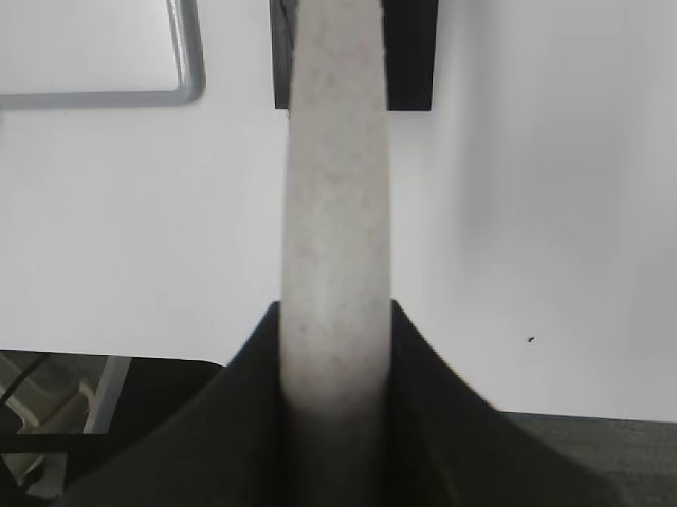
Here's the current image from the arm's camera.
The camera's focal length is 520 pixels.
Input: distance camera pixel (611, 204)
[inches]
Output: It's roughly 10.5 inches from the lens.
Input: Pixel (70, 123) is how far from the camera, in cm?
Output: Looks like 27.6 centimetres.
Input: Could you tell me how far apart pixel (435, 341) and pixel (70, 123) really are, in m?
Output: Somewhere around 0.237 metres.
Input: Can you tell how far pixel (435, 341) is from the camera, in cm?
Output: Estimated at 31.2 centimetres.
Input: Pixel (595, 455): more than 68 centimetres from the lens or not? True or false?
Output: true
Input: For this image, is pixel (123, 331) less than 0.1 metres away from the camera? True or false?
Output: false
